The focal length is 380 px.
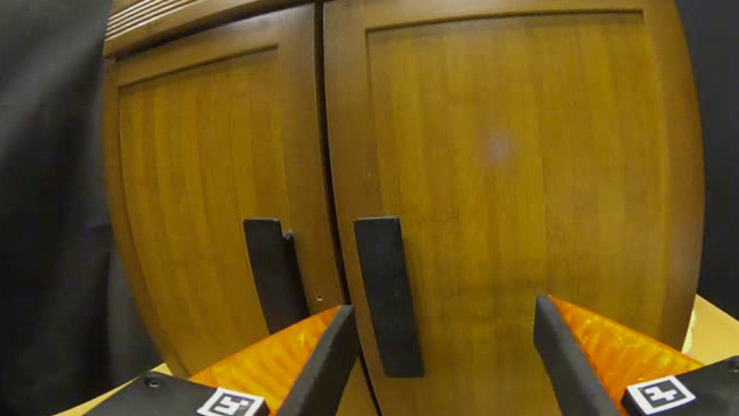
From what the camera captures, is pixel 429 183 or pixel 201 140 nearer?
pixel 429 183

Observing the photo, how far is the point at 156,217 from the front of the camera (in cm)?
32.4

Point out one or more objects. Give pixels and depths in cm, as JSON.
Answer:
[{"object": "wooden shoe cabinet", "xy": [396, 150], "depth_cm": 25.3}]

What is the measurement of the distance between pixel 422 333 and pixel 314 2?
0.31 m

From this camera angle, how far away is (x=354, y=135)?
25.9 cm

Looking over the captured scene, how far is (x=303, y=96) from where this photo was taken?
0.27m

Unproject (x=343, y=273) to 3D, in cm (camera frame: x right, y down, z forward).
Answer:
(-2.2, 6.0, 29.5)

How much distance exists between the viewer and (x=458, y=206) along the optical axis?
24.9cm

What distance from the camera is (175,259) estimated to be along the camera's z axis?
32.9 cm

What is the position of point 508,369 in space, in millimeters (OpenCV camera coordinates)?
(107, 159, 270)

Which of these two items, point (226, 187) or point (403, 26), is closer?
point (403, 26)

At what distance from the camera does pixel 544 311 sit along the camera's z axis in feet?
0.45

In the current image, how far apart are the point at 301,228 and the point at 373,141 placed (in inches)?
3.83

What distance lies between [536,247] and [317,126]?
18.6 cm

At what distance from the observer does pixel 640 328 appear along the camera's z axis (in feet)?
0.76

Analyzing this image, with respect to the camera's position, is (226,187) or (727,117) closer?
(226,187)

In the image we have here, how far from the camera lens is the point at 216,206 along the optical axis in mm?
303

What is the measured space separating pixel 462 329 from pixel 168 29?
1.283 feet
